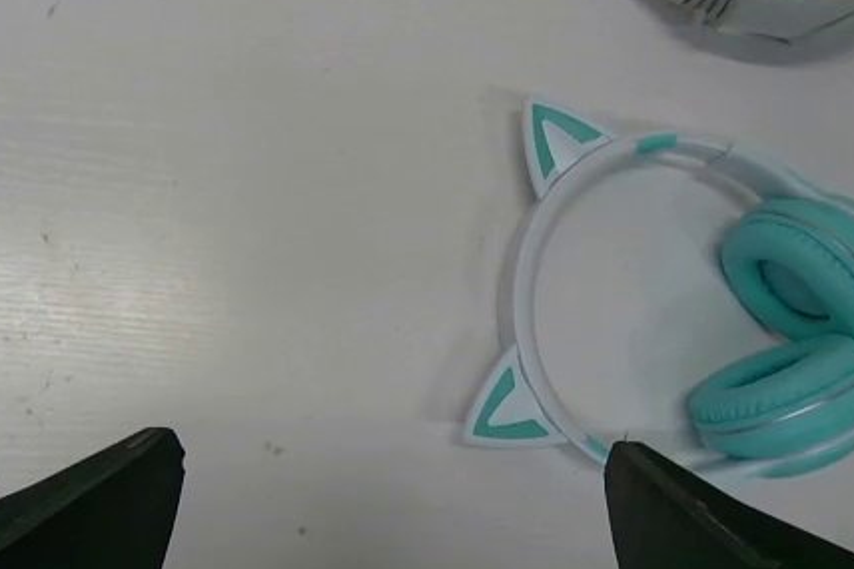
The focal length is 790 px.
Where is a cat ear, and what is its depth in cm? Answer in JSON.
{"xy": [561, 136], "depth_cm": 38.1}
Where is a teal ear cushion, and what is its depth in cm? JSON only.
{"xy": [743, 410], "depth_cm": 37.5}
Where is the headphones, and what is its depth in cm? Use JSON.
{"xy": [809, 260], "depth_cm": 37.4}
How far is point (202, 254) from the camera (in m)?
0.350
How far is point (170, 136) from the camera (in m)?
0.346
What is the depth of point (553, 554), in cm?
40.2
